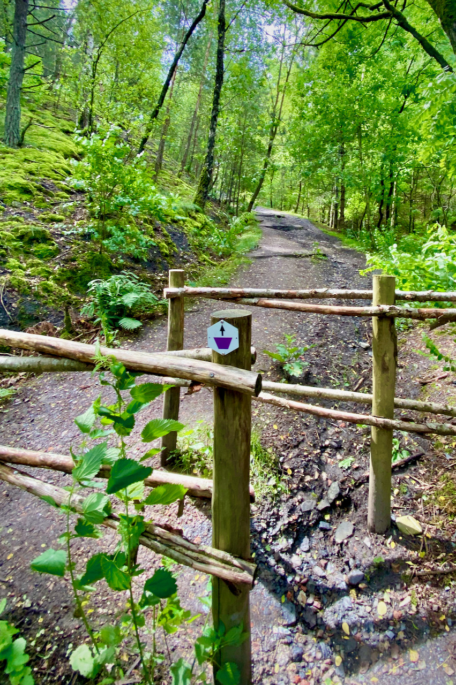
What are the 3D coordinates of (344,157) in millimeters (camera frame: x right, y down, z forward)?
(3918, -6228, 11281)

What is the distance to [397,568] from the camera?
242cm

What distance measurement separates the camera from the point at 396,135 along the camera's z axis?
29.2ft

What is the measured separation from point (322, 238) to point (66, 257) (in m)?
9.82

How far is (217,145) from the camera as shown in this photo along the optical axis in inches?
395

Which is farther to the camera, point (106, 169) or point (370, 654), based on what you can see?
point (106, 169)

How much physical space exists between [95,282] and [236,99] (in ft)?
49.2

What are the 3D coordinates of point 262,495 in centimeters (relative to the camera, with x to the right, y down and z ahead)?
(28, 124, 274)

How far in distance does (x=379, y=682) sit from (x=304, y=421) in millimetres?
1944

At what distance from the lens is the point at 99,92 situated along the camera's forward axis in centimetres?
891

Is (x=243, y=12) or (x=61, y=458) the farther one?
(x=243, y=12)

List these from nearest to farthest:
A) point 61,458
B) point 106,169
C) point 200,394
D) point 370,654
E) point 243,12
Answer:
point 61,458
point 370,654
point 200,394
point 106,169
point 243,12

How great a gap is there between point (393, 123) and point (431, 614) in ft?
34.6

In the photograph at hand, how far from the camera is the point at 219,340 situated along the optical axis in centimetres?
133

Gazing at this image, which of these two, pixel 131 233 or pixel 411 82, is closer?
pixel 131 233

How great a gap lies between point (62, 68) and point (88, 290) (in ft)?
37.7

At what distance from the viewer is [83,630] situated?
1.88 m

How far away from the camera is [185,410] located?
3600 millimetres

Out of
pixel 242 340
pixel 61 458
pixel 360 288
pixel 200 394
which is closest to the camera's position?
pixel 242 340

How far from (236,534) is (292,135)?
15.5 metres

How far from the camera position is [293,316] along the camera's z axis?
19.4 feet

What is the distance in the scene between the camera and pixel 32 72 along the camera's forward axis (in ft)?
28.9

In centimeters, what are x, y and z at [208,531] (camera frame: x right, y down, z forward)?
(-15, 142, 253)
